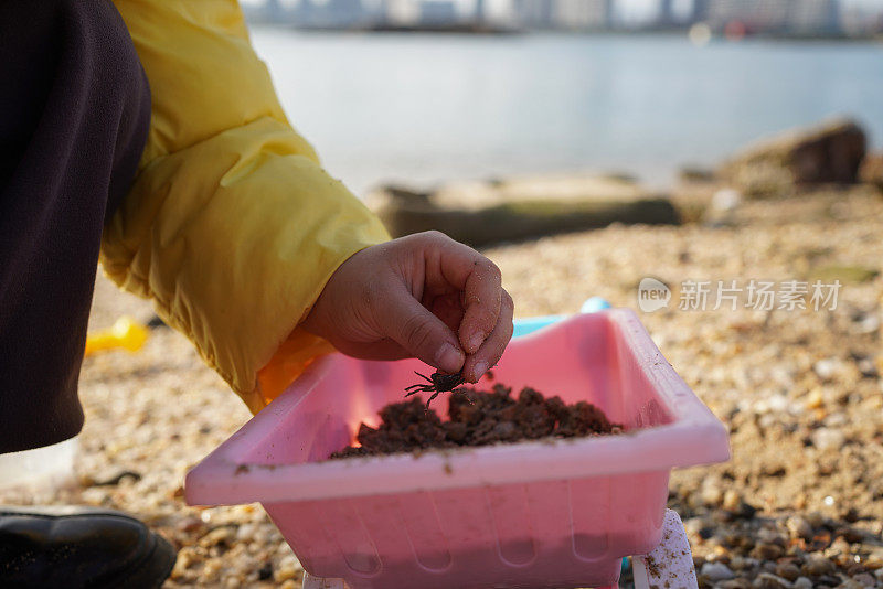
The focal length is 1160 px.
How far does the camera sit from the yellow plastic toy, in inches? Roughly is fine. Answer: Around 44 inches
